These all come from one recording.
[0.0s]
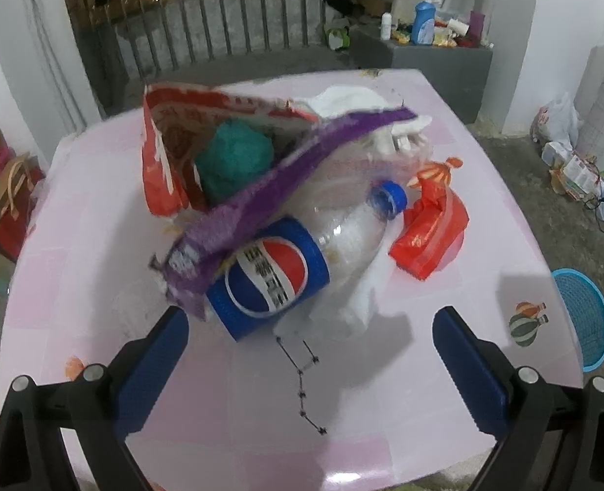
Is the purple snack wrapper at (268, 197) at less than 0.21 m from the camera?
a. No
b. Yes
b
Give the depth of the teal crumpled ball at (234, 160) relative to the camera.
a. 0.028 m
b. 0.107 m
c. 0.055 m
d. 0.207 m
d
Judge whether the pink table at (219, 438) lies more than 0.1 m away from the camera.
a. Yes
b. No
a
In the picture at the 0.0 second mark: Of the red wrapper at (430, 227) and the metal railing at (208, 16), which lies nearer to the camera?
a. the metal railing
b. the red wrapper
b
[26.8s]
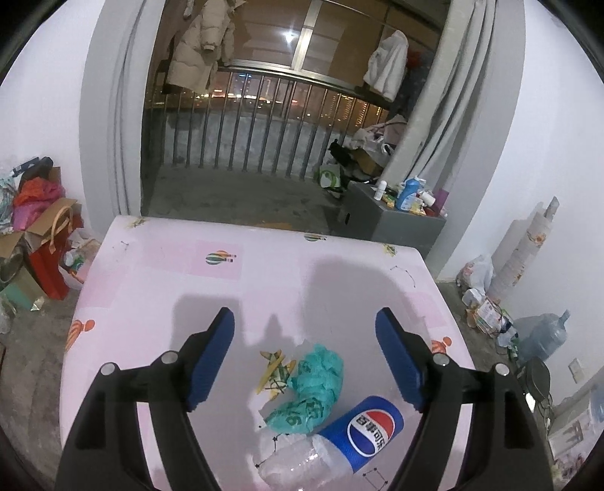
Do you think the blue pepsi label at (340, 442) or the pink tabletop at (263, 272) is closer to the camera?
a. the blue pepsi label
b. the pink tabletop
a
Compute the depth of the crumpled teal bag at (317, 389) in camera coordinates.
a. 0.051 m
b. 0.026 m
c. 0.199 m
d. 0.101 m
c
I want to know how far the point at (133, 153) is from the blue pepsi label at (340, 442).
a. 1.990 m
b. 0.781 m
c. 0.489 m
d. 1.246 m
d
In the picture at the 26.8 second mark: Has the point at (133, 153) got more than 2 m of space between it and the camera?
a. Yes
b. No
b
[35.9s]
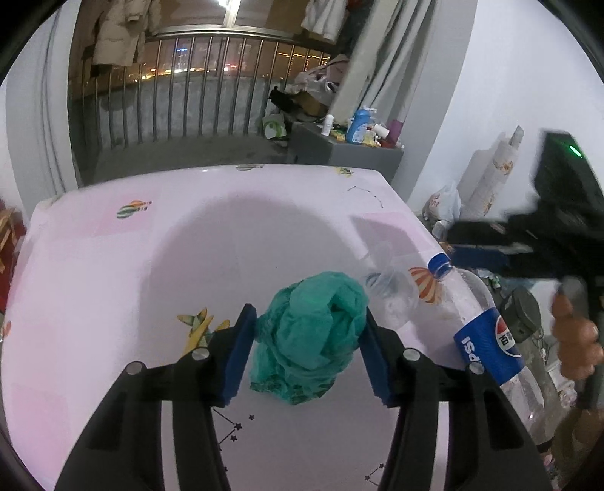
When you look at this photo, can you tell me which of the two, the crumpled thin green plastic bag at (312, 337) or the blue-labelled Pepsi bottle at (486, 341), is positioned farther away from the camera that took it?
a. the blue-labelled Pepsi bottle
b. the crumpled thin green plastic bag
a
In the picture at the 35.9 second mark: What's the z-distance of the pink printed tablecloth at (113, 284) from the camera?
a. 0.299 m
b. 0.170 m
b
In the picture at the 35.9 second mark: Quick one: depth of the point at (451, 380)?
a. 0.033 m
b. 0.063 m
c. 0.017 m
b
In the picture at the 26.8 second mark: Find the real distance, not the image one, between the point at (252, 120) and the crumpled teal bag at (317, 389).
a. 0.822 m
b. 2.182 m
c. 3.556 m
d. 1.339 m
b
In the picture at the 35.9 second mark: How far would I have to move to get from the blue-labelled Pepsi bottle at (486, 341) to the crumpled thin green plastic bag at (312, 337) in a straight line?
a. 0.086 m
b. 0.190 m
b
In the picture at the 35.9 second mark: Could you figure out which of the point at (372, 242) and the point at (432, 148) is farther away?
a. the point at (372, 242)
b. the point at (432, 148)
b
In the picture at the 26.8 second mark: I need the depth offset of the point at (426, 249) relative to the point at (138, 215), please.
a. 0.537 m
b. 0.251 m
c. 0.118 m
b
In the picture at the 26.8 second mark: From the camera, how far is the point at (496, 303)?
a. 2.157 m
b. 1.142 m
b
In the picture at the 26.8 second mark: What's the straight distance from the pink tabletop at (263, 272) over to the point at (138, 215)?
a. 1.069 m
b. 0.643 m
a
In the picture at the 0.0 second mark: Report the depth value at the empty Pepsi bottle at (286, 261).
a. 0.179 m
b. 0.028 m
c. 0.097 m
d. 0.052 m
a
